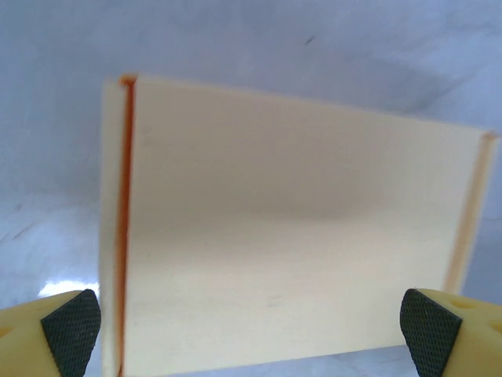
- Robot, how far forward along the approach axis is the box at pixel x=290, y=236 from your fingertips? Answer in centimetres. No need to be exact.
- 3 cm or so.
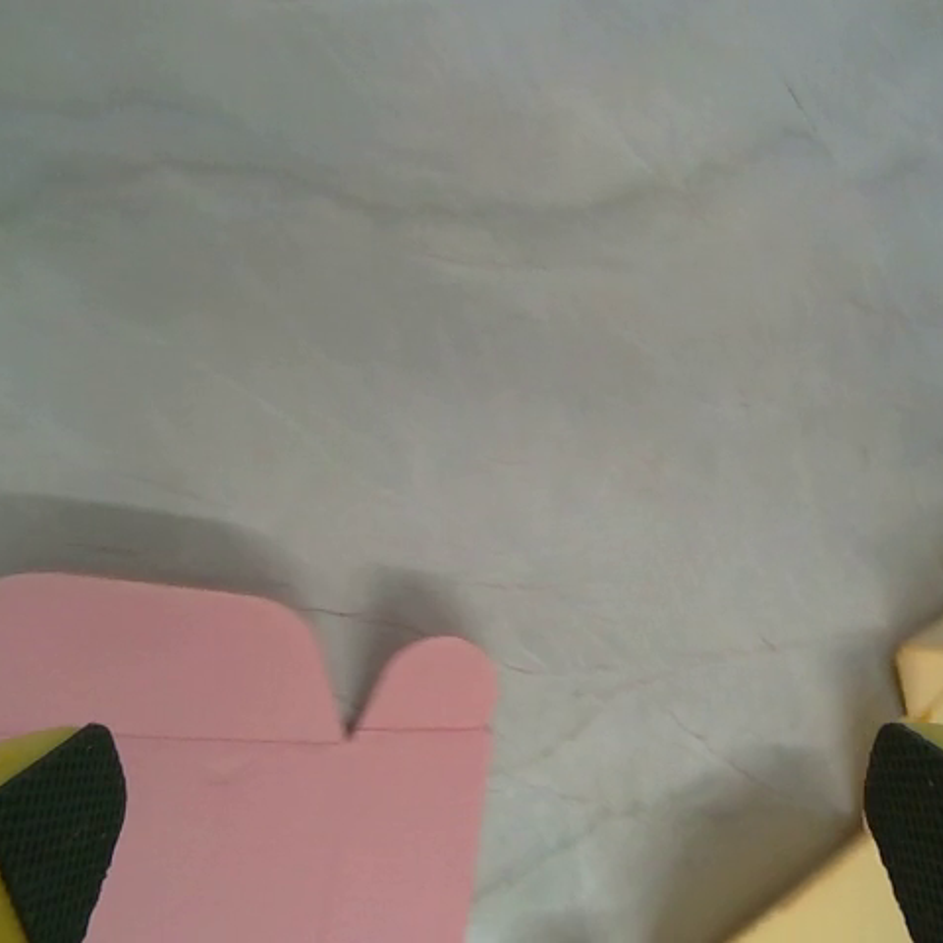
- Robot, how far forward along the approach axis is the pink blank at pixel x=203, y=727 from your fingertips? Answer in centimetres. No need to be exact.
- 6 cm or so.
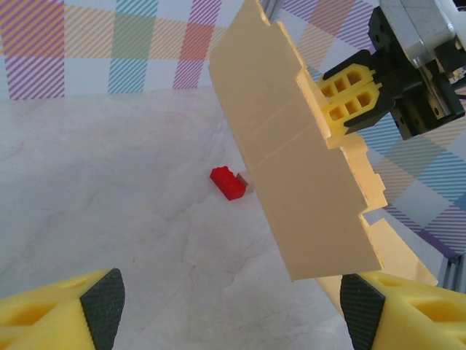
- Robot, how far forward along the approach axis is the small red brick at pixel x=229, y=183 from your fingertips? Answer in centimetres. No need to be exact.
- 37 cm or so.
